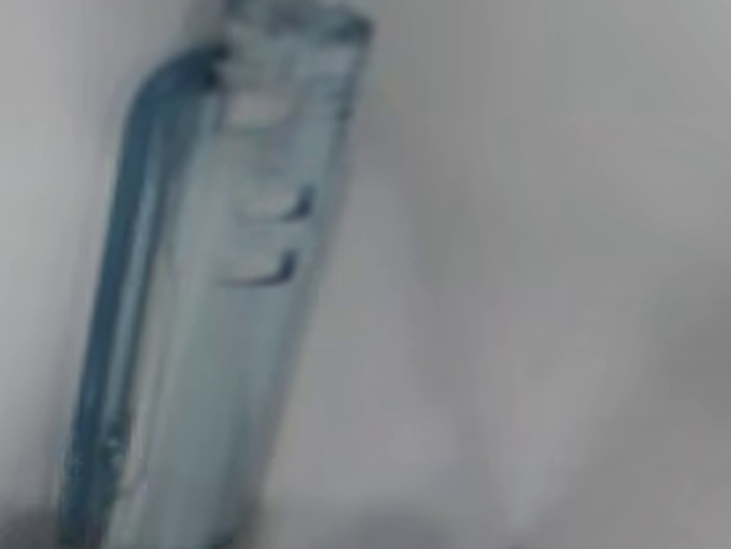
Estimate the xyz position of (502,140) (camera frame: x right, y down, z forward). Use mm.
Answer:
(10, -10, 104)

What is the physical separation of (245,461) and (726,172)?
4.4cm

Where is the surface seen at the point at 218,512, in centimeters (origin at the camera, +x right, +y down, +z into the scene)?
(-1.2, 1.9, 10.5)

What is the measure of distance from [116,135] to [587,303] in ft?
0.133

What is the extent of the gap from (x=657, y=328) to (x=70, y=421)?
5.0cm

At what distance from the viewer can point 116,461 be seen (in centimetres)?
10.2

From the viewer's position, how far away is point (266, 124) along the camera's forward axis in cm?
9.4

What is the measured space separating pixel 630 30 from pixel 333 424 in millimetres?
39

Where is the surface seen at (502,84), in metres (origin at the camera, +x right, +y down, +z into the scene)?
(0.010, -0.014, 0.103)

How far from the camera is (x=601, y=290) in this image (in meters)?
0.110

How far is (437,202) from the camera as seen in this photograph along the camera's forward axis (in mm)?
106

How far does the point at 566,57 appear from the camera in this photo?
102 mm

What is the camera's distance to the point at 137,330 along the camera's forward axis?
0.099 metres

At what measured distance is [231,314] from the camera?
0.323ft

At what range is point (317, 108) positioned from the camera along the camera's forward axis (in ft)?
0.311

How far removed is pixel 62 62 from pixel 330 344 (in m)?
0.031

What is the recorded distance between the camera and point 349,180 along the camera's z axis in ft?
0.344

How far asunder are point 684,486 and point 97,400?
0.051 metres
